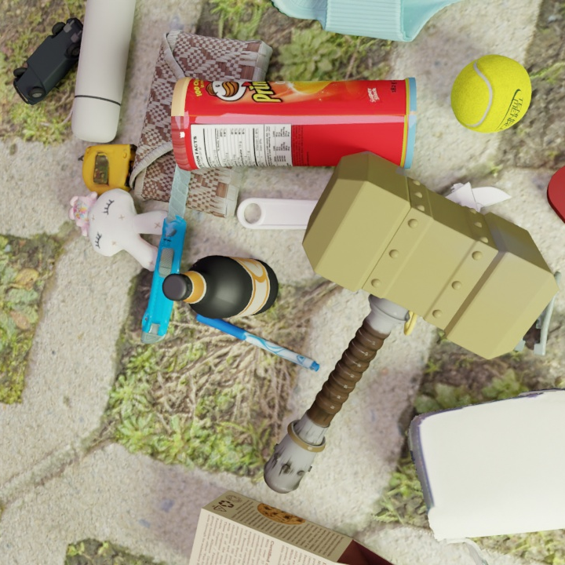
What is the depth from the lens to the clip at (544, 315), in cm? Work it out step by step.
Edge pixels: (560, 273), (517, 352)
Real span parallel to the image plane ≈ 7.9 cm
Span in the image = √((560 − 517)² + (352 − 273)²) = 90 px
Focal length ≈ 720 px
Distance = focal length × real span / span in the image = 720 × 7.9 / 90 = 63.2 cm
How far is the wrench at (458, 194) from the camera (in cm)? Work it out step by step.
Edge pixels: (236, 217), (511, 197)
Real span parallel to the image plane ≈ 26.6 cm
Span in the image = √((511 − 236)² + (217 − 197)²) = 276 px
Distance = focal length × real span / span in the image = 720 × 26.6 / 276 = 69.4 cm
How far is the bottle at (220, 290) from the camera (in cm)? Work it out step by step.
Edge pixels: (162, 287), (278, 287)
Real span parallel to the image plane ≈ 10.8 cm
Span in the image = 278 − 162 = 116 px
Distance = focal length × real span / span in the image = 720 × 10.8 / 116 = 67.0 cm
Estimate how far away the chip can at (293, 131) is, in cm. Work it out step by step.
Edge pixels: (169, 123), (415, 123)
Real span parallel to the image plane ≈ 22.7 cm
Span in the image = 415 − 169 = 246 px
Distance = focal length × real span / span in the image = 720 × 22.7 / 246 = 66.4 cm
